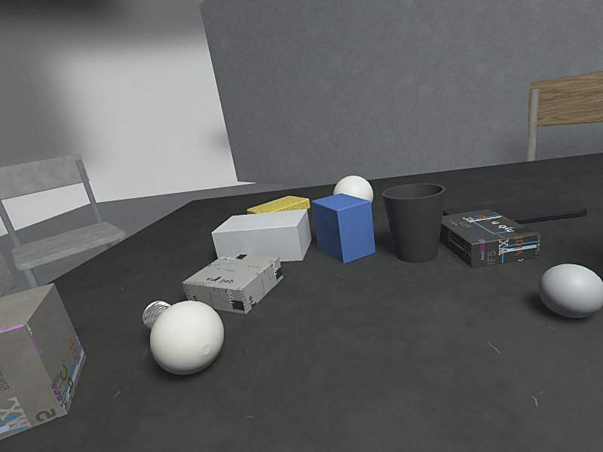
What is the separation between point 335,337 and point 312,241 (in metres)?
0.222

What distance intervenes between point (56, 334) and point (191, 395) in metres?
0.115

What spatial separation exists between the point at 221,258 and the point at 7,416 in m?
0.221

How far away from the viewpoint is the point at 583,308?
0.235m

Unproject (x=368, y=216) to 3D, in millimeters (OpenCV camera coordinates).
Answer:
(80, -11, 397)

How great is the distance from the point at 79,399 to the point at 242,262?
18.5cm

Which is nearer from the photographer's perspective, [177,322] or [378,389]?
[378,389]

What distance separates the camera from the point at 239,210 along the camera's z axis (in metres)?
0.724

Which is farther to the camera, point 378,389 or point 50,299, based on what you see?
point 50,299

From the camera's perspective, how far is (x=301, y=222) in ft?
1.424

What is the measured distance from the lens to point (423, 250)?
36.5 centimetres

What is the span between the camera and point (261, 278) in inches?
13.72

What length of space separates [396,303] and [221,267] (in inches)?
7.51

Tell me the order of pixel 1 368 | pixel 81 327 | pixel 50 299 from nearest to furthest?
pixel 1 368 → pixel 50 299 → pixel 81 327

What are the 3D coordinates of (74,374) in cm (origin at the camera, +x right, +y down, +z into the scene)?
(-18.1, 11.9, 26.7)

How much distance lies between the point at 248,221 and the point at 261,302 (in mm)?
145

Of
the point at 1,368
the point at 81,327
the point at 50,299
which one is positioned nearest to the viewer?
the point at 1,368

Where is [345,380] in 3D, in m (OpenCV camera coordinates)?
(0.030, 0.106, 0.229)

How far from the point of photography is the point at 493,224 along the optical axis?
372 millimetres

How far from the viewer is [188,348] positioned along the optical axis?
234mm

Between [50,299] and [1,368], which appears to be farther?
[50,299]

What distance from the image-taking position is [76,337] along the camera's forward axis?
0.953 ft

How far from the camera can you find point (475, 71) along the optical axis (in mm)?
2461
